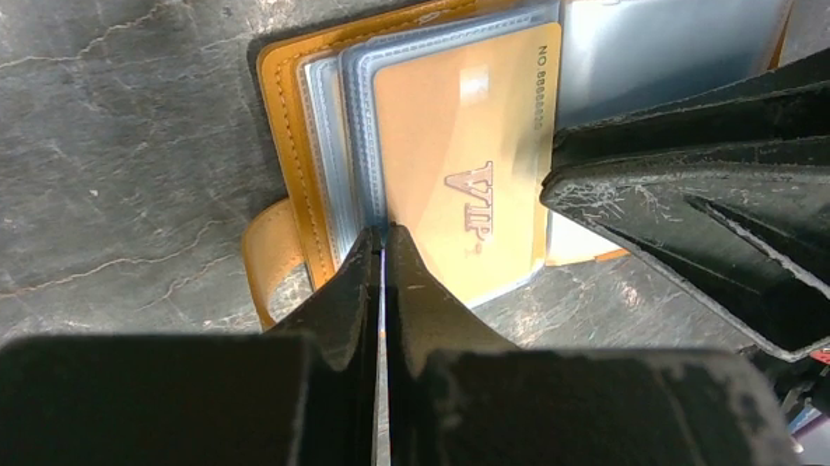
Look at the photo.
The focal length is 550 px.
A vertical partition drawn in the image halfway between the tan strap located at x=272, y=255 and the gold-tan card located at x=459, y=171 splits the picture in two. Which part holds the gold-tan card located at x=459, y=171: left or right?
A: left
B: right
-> B
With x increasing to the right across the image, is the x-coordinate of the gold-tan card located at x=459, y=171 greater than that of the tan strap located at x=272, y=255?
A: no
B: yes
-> B
